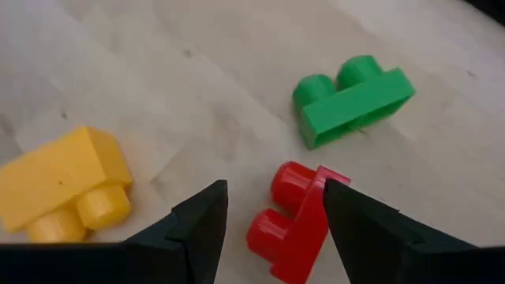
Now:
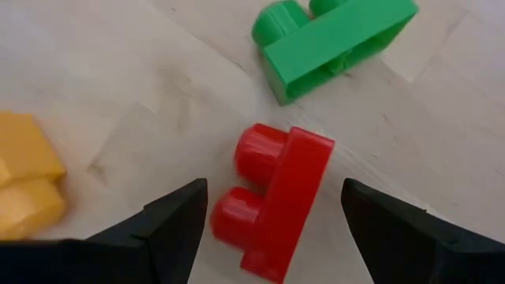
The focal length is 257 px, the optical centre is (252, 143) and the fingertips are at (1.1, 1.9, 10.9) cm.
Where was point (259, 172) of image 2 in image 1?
[290, 199]
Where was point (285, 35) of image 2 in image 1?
[318, 100]
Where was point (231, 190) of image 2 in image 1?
[266, 211]
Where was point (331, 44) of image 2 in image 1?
[353, 109]
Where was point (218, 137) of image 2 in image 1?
[258, 169]
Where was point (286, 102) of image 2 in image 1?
[314, 147]
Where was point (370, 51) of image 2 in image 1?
[381, 116]
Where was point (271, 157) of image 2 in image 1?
[301, 188]
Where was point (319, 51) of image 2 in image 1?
[343, 113]
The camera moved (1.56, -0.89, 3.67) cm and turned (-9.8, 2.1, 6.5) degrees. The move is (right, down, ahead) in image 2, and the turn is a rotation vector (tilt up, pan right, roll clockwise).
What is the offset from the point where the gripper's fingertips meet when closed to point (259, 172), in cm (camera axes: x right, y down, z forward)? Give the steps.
Same point in image 1: (290, 199)
Lens distortion: small
Corrected for the turn = (290, 199) rotated by (9.8, -2.1, -6.5) degrees = (283, 150)
Parallax in x = 283 - 259 = 24 px
Pixels from centre = 283 - 252 = 31 px
Depth = (focal length × move right - pixels from centre × move ahead) / parallax = (257 × 1.56 - 31 × 3.67) / 24 = (400.92 - 113.77) / 24 = 287.15 / 24 = 12.0 cm
Right of the camera = (x - centre x) × depth / focal length = (259 - 252) × 12.0 / 257 = 0.3 cm
Down from the camera = (y - centre y) × depth / focal length = (172 - 143) × 12.0 / 257 = 1.4 cm
Offset = (right, down, depth) - fingertips = (0.3, 1.4, 12.0) - (1.1, 1.9, 10.9) = (-0.8, -0.5, 1.1) cm
Between the fingers? maybe
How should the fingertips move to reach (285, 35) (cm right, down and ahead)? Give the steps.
Same point in image 1: (318, 100)
Lens distortion: small
Corrected for the turn = (318, 100) rotated by (9.8, -2.1, -6.5) degrees = (303, 47)
Parallax in x = 303 - 285 = 18 px
Pixels from centre = 303 - 252 = 51 px
Depth = (focal length × move right - pixels from centre × move ahead) / parallax = (257 × 1.56 - 51 × 3.67) / 18 = (400.92 - 187.17) / 18 = 213.75 / 18 = 11.9 cm
Right of the camera = (x - centre x) × depth / focal length = (285 - 252) × 11.9 / 257 = 1.5 cm
Down from the camera = (y - centre y) × depth / focal length = (35 - 143) × 11.9 / 257 = -5.0 cm
Offset = (right, down, depth) - fingertips = (1.5, -5.0, 11.9) - (1.1, 1.9, 10.9) = (0.4, -6.9, 1.0) cm
Between the fingers? no
